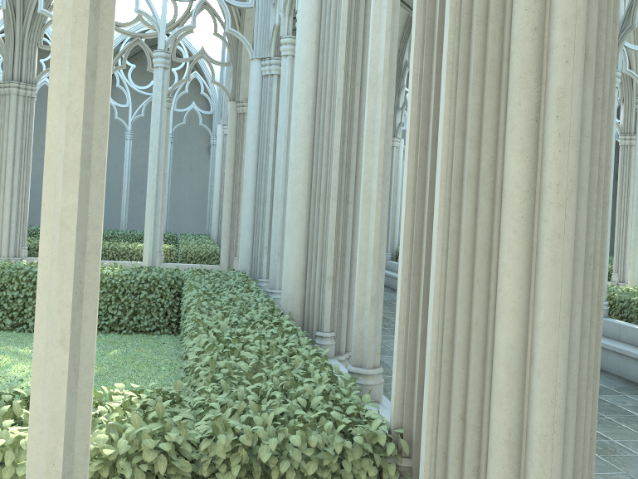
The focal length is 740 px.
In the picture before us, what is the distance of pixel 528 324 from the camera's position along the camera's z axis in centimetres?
262

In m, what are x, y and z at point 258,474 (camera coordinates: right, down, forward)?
(-0.25, 0.97, 3.09)

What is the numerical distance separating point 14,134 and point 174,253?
3.98 m

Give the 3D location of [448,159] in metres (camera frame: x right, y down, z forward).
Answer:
(0.48, -0.30, 2.74)

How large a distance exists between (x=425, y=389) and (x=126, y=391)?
5.33ft

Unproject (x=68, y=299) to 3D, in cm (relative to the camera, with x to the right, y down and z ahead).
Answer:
(-83, 20, 246)

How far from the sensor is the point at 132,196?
90.1 ft

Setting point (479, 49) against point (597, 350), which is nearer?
point (479, 49)

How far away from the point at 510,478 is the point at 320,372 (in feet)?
6.12

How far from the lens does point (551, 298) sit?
255cm

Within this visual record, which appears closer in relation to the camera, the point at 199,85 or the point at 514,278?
the point at 514,278

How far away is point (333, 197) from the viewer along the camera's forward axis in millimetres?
6281

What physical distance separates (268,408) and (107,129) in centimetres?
174

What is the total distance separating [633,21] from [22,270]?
8848 millimetres

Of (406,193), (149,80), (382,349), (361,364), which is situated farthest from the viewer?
(149,80)

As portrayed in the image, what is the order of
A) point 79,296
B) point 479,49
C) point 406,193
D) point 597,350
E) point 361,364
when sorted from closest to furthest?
point 79,296 < point 479,49 < point 597,350 < point 406,193 < point 361,364

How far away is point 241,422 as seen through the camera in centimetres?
337

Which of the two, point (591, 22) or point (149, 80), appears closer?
point (591, 22)

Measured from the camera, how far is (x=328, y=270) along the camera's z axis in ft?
20.7

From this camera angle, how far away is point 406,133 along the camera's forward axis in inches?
125

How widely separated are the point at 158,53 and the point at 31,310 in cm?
402

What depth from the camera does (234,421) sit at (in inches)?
121

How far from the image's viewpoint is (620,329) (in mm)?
9762
